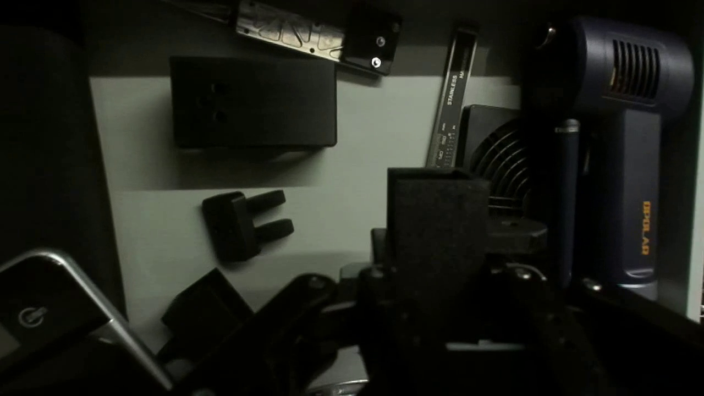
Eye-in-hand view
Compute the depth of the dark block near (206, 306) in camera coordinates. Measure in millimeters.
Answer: 230 mm
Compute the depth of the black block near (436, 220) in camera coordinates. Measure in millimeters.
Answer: 145 mm
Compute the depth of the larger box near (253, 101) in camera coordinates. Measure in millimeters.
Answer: 210 mm
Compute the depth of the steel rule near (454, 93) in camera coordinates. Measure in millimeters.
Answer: 272 mm
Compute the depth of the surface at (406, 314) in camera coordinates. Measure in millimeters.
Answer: 99 mm
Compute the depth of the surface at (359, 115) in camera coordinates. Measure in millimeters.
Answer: 265 mm
